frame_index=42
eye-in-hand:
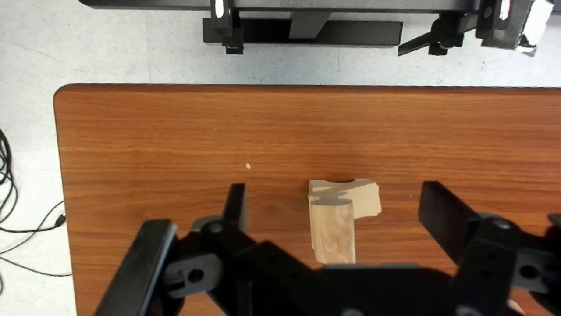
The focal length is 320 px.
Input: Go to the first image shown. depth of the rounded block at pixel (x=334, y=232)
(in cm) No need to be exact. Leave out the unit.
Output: 27
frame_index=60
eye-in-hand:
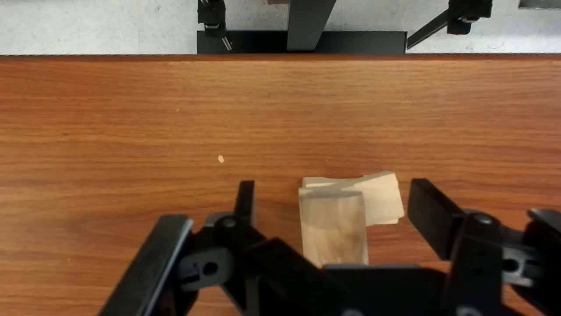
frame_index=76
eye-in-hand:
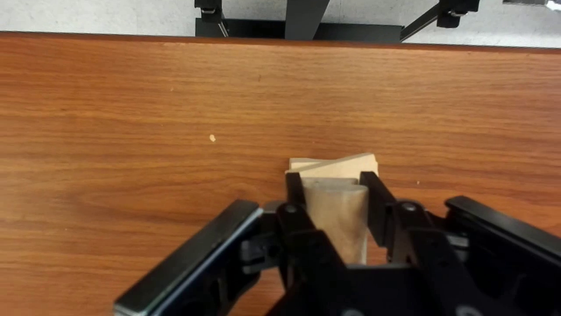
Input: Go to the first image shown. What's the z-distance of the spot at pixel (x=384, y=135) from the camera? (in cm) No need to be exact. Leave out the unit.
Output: 33
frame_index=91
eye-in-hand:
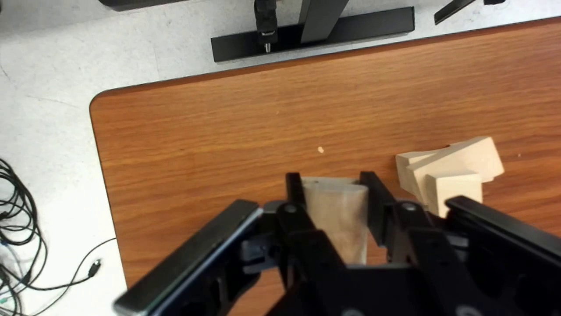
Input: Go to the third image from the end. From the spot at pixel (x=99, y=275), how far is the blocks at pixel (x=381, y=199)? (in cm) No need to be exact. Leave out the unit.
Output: 23
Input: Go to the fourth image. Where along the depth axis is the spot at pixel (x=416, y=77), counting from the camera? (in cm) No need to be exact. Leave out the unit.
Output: 27
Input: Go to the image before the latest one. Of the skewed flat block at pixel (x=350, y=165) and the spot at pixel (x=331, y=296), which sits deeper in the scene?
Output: skewed flat block at pixel (x=350, y=165)
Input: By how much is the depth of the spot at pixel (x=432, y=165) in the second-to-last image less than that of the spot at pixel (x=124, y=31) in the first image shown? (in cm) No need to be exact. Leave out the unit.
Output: 75
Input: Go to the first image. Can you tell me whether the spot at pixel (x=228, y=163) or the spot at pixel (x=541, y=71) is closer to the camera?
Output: spot at pixel (x=228, y=163)
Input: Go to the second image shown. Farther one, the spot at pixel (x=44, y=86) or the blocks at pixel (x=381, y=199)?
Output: spot at pixel (x=44, y=86)
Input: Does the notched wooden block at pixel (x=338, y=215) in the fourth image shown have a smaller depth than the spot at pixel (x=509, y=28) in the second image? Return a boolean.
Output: true
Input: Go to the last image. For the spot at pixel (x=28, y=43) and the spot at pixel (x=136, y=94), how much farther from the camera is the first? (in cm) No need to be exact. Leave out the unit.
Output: 73
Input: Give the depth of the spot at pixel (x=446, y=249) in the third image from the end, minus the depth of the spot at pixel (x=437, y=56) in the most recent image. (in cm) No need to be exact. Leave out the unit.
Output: -14
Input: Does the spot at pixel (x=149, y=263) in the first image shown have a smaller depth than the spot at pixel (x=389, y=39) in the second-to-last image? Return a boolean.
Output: true
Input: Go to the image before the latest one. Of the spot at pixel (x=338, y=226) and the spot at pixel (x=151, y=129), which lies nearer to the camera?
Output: spot at pixel (x=338, y=226)
